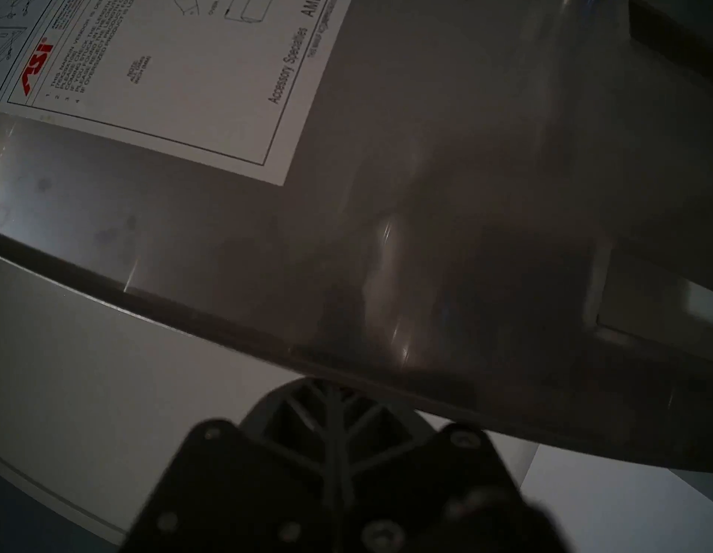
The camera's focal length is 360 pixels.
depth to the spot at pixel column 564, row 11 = 12.3 cm.
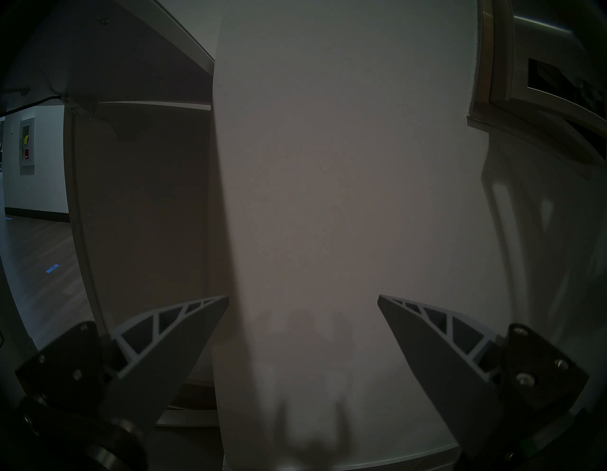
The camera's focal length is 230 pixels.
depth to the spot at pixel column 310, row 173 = 23.8 cm.
